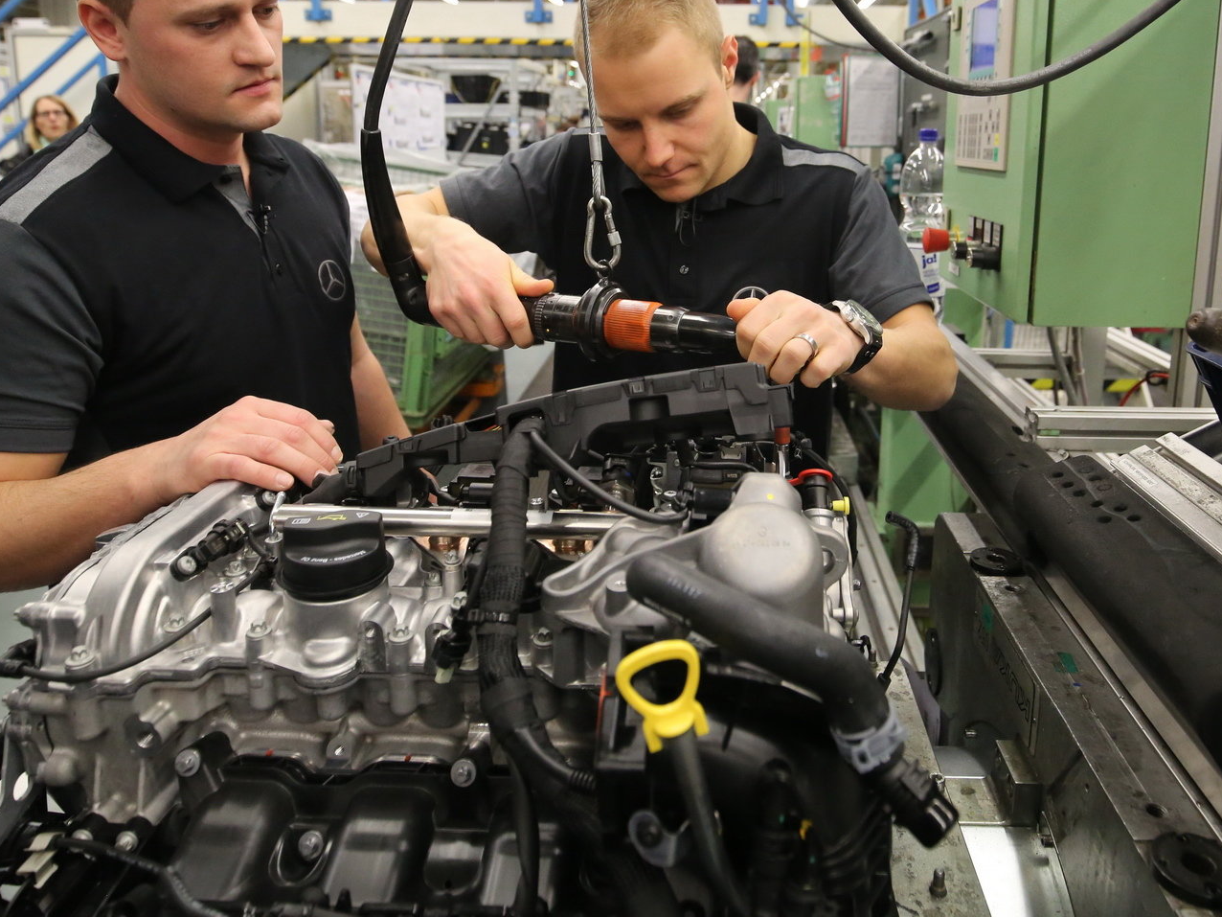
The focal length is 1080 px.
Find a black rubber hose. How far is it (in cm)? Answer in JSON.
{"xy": [507, 621], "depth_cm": 80.3}
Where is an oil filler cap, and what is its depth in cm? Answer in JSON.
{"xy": [331, 557], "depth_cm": 87.0}
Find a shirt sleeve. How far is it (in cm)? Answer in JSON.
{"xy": [3, 345], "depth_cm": 114.0}
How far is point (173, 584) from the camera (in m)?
0.888
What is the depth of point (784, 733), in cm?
73.9
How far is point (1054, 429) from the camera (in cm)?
147.8
